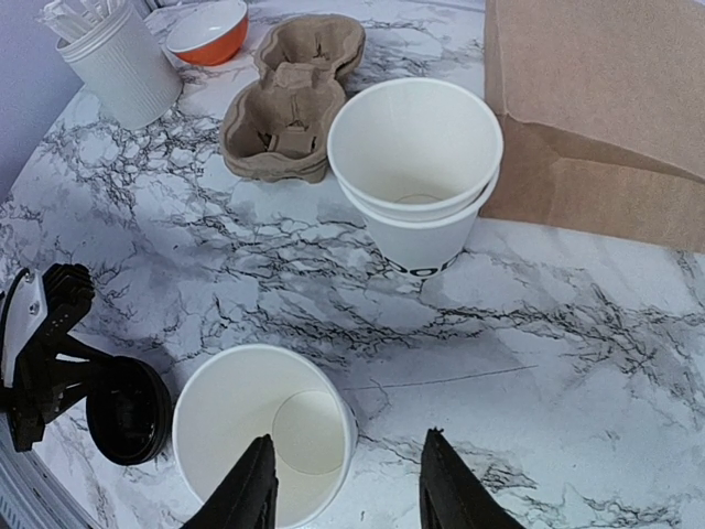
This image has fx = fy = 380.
I need the approach-axis distance from the fingertips to the brown paper bag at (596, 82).
Answer:
Roughly 16.2 centimetres.
Would you need to slide right to line up with the lidless white cup at (416, 143)? Answer yes or no.
Answer:
Yes.
Side offset from my fingertips to the brown paper bag?
Answer:
Right by 16.6 centimetres.
For the tool to point directly at the brown paper bag, does it move up or down in the camera picture?
Answer:
Up.
The lidless white cup at (416, 143) — depth?
Answer:
Roughly 22.9 centimetres.
Is it an upward or downward move in the gripper's image to point at the lidless white cup at (416, 143)?
Answer:
Up.
